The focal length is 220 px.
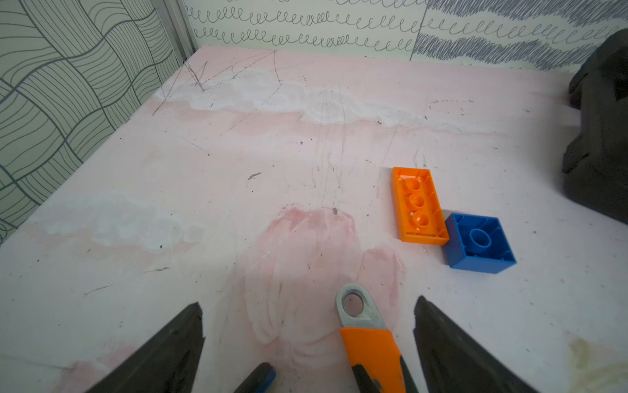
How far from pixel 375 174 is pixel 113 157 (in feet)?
0.85

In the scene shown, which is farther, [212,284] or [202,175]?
[202,175]

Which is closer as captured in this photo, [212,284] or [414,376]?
[414,376]

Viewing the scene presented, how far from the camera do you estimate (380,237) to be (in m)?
0.17

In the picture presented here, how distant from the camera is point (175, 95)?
0.28 m

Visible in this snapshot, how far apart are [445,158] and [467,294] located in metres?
0.12

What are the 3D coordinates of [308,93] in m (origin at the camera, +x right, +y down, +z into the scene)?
(-0.001, -0.119, 0.286)

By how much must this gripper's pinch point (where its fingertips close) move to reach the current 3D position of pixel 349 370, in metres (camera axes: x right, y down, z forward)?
(0.022, 0.043, 0.028)

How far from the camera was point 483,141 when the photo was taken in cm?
23.3

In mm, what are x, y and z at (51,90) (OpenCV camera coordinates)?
(-267, -97, 227)

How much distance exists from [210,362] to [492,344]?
0.17 meters

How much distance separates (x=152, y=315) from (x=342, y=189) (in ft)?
0.52

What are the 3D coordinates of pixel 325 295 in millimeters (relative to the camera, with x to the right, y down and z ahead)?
(11, 64, 146)

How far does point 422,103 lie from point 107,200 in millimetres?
343

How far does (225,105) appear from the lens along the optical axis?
0.886ft

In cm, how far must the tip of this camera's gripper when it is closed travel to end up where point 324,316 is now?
5.0

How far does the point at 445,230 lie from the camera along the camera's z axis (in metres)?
0.16

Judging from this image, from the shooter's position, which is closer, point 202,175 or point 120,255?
point 120,255

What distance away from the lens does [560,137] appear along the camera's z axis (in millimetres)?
236

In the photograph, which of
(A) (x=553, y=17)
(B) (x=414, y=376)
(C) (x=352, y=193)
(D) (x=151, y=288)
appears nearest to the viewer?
(B) (x=414, y=376)

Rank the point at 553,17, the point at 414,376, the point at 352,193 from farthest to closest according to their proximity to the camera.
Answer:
1. the point at 553,17
2. the point at 352,193
3. the point at 414,376

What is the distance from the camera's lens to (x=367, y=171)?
0.686 feet

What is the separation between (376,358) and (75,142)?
0.36 meters

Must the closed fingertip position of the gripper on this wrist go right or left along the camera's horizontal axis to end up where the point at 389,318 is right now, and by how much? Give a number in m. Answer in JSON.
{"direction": "right", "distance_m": 0.050}

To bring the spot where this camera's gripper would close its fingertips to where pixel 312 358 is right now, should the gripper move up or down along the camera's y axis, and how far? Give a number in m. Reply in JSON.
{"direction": "down", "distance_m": 0.039}

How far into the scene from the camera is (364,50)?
364 millimetres

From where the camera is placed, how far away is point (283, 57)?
344mm
